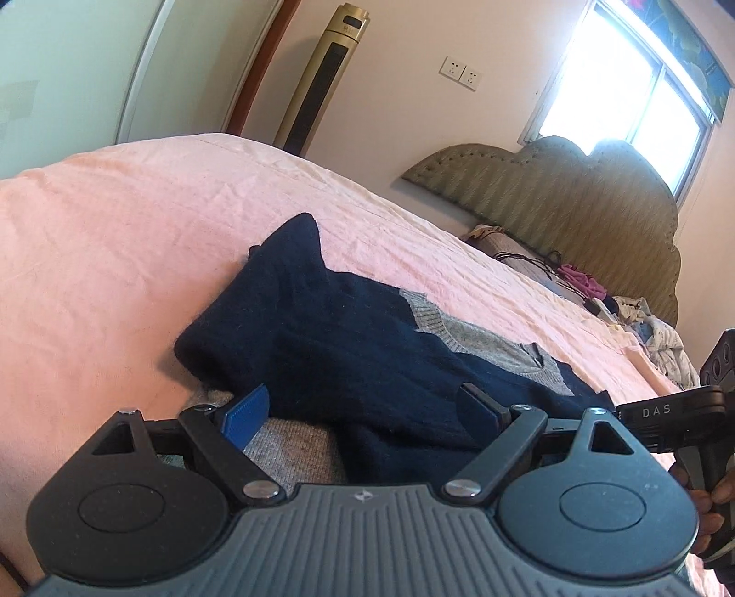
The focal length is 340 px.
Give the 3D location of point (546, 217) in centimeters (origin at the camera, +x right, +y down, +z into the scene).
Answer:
(84.6, -41.6, 138.7)

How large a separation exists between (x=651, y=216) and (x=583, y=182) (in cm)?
52.0

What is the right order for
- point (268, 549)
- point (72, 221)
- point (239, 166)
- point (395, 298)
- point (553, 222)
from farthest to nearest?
point (553, 222) > point (239, 166) > point (395, 298) > point (72, 221) > point (268, 549)

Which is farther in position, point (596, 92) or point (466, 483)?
point (596, 92)

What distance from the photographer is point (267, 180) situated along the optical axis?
0.440 meters

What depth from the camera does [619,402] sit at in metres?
0.377

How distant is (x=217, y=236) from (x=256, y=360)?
152 mm

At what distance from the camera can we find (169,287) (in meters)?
0.191

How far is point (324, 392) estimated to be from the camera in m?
0.162

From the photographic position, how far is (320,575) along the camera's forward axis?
0.040 meters

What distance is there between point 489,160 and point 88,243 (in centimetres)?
144.2

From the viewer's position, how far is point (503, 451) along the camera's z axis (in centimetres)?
7.2

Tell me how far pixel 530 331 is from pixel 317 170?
471mm

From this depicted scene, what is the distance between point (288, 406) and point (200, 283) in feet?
0.357

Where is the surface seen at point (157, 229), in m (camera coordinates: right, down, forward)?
(-0.157, -0.061, 0.231)

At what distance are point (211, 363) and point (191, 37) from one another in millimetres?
1009

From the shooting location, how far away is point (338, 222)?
42.1 cm

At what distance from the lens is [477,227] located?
141.1 centimetres

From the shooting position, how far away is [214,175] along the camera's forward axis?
376 mm

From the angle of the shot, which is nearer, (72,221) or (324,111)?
(72,221)

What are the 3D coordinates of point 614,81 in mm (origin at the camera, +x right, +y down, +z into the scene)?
(1259, -1130, 1081)

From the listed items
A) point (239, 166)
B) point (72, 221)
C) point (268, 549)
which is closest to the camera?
point (268, 549)

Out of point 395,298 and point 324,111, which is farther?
point 324,111
